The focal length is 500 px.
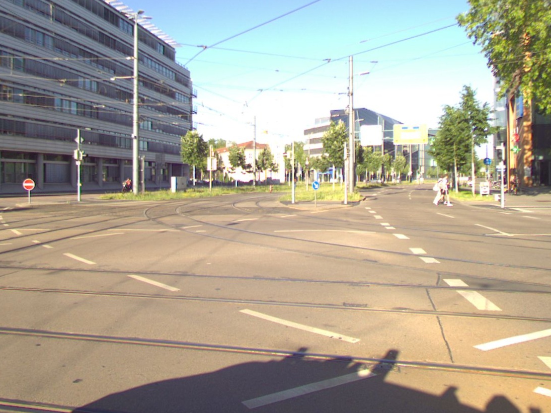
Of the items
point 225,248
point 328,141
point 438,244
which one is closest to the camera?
point 225,248

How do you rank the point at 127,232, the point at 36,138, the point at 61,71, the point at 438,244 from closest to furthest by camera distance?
the point at 438,244, the point at 127,232, the point at 36,138, the point at 61,71

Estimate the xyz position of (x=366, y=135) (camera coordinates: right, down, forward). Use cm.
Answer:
(1072, -822, 5974)

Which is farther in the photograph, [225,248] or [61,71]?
[61,71]

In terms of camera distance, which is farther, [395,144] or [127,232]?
[395,144]

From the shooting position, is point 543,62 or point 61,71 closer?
point 543,62

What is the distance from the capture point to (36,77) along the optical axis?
5103cm

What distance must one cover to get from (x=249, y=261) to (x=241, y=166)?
163 feet

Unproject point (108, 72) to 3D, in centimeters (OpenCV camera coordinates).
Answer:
(-2243, -1746, 6524)

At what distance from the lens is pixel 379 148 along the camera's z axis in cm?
5939

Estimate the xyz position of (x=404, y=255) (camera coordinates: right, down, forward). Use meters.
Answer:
(2.80, 1.02, 11.25)

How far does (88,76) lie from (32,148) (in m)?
13.8

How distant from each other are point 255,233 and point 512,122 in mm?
53620

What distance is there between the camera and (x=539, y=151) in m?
52.0

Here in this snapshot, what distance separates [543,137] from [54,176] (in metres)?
52.6

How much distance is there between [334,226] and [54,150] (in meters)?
44.7

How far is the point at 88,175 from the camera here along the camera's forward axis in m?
63.8

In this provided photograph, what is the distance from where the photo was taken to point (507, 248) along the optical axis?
1268 centimetres

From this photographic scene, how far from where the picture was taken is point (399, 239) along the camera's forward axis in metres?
14.5

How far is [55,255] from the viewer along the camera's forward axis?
11147mm

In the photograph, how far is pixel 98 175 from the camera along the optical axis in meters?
64.6

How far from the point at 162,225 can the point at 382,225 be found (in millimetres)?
8461

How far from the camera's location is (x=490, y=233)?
53.3 feet
